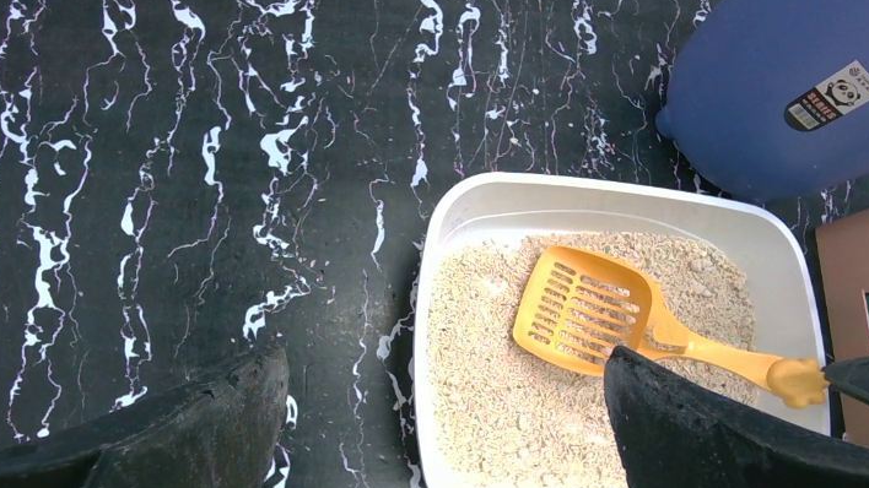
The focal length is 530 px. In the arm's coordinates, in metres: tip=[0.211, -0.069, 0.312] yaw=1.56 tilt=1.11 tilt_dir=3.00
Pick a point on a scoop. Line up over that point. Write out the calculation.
Scoop: pixel (594, 308)
Where the gripper would land: (354, 388)
Offset right in the image ≈ 0.207 m
Offset up in the image ≈ 0.071 m
Image right, in the arm's axes = (cos(yaw), sin(yaw)) = (cos(1.56), sin(1.56)) = (0.011, 1.000)
Image up, in the arm's axes = (-sin(yaw), cos(yaw)) = (-1.000, 0.011)
Move = offset right × image right + offset up × image up = 0.207 × (0.011, 1.000) + 0.071 × (-1.000, 0.011) = (-0.069, 0.208) m
Target = tip + move = (0.211, -0.069) + (-0.069, 0.208) = (0.142, 0.139) m
Length of the move = √((-0.069)² + 0.208²) = 0.219 m
Already lined up (within 0.02 m)? 0.219 ≥ 0.02, so no
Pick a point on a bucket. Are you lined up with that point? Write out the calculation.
Bucket: pixel (825, 85)
Where the gripper would land: (354, 388)
Offset right in the image ≈ 0.313 m
Offset up in the image ≈ 0.212 m
Image right, in the arm's axes = (cos(yaw), sin(yaw)) = (cos(1.56), sin(1.56)) = (0.011, 1.000)
Image up, in the arm's axes = (-sin(yaw), cos(yaw)) = (-1.000, 0.011)
Move = offset right × image right + offset up × image up = 0.313 × (0.011, 1.000) + 0.212 × (-1.000, 0.011) = (-0.209, 0.315) m
Target = tip + move = (0.211, -0.069) + (-0.209, 0.315) = (0.002, 0.246) m
Length of the move = √((-0.209)² + 0.315²) = 0.378 m
Lined up (within 0.02 m)? 0.378 ≥ 0.02, so no
